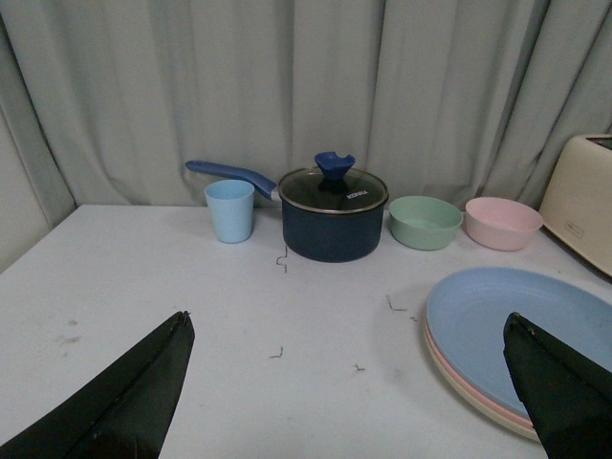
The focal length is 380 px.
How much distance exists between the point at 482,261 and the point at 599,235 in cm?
16.2

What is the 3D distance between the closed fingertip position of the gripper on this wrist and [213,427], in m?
0.306

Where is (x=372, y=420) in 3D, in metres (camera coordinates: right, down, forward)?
(0.062, 0.173, 0.355)

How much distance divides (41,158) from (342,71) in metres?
0.503

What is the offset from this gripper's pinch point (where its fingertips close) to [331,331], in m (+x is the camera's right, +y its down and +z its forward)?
(0.021, 0.093, 0.352)

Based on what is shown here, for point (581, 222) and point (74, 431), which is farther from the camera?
point (581, 222)

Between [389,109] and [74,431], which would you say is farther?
[389,109]

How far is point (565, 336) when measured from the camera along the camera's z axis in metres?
0.433

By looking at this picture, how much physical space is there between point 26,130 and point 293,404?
1.882 ft

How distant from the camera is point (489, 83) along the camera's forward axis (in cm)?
57.6

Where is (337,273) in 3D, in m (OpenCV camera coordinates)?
(0.045, 0.056, 0.553)

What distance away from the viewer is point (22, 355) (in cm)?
42.0

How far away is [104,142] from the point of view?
2.073 ft

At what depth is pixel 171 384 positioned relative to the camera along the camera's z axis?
0.088 m

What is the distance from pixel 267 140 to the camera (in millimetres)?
625

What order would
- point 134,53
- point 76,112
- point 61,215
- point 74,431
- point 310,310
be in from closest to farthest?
point 74,431, point 310,310, point 134,53, point 76,112, point 61,215

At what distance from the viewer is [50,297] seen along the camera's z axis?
50.3 cm

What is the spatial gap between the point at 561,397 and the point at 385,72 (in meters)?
0.550

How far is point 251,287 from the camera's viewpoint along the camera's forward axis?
525 millimetres

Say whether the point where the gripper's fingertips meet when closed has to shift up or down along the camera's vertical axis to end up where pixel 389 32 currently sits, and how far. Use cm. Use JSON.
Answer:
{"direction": "up", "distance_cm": 30.0}

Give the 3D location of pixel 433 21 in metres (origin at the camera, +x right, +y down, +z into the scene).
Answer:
(0.175, -0.292, 0.517)

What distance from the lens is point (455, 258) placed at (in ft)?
1.939

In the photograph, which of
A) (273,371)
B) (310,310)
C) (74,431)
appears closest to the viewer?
(74,431)

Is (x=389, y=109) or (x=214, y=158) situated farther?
(x=214, y=158)

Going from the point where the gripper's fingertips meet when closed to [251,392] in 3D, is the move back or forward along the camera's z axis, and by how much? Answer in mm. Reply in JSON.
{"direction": "forward", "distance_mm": 279}

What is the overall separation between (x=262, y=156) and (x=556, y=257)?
1.636 feet

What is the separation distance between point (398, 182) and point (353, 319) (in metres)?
0.297
